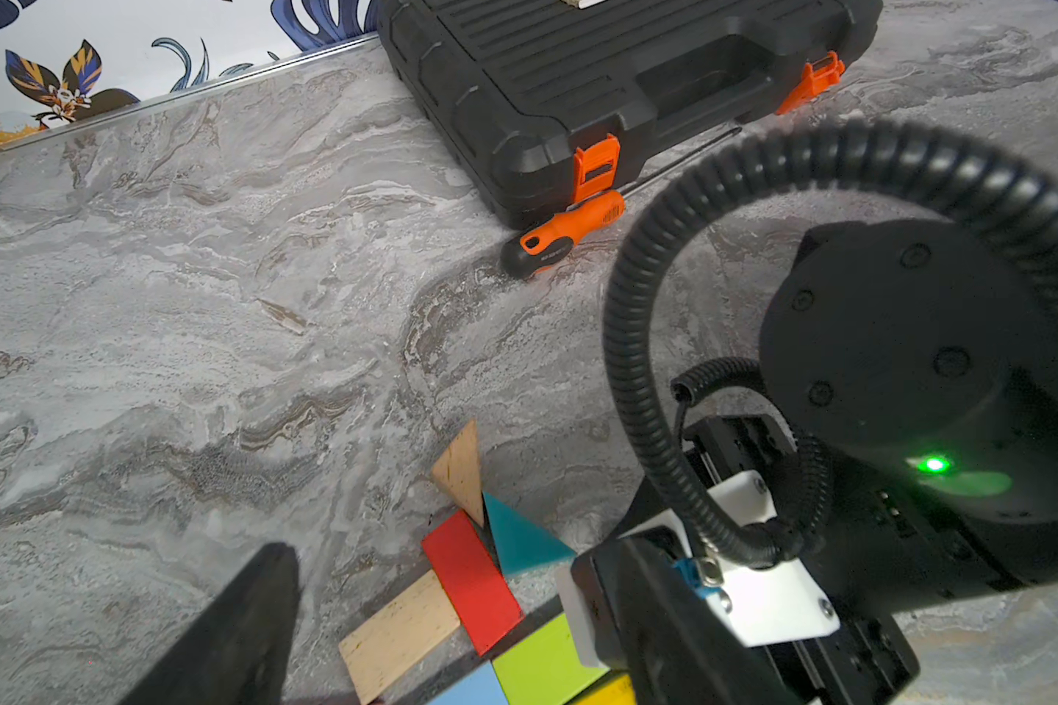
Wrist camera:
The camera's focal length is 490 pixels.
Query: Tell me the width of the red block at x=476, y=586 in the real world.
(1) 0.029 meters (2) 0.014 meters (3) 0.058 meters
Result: (1)
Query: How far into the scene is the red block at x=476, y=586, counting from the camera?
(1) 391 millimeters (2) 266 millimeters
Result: (2)
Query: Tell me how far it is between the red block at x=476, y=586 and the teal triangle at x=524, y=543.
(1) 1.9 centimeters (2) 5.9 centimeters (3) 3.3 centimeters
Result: (3)
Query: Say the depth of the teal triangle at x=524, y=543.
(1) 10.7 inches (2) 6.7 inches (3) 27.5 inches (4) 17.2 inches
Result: (1)
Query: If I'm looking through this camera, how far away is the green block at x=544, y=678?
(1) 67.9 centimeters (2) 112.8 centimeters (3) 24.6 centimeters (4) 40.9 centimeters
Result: (3)
